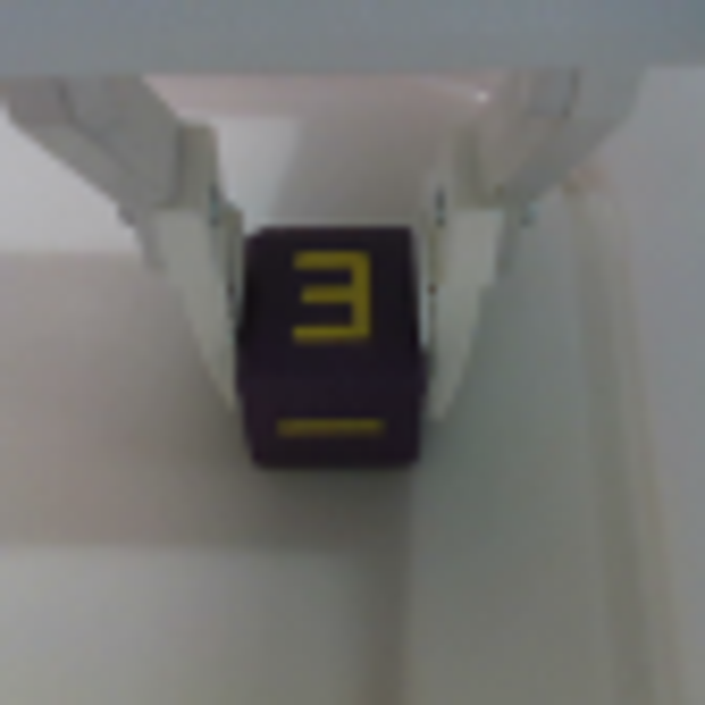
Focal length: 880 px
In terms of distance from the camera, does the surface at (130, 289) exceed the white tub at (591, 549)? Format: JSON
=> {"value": true}
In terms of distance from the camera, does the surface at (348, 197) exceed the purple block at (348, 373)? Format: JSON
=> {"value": true}
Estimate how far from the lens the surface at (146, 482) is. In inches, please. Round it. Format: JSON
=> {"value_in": 7}
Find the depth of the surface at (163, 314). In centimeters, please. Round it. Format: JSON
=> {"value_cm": 20}
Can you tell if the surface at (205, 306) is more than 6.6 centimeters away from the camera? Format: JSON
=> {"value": true}
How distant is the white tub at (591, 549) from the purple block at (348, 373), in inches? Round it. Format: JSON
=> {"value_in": 2}
